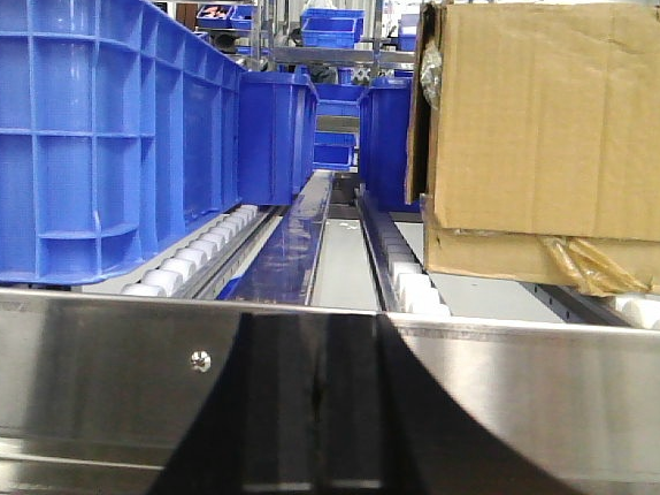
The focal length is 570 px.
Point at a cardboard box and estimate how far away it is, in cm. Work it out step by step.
Location: (545, 161)
Edge pixels: (544, 6), (544, 282)
Apparent span = 282 − 6 = 276 px
Actual span ≈ 19.4 cm
Depth = focal length × actual span ÷ apparent span = 570 × 19.4 ÷ 276 = 40.1 cm
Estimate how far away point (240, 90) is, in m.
0.722
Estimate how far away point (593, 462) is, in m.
0.244
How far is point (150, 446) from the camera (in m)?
0.246
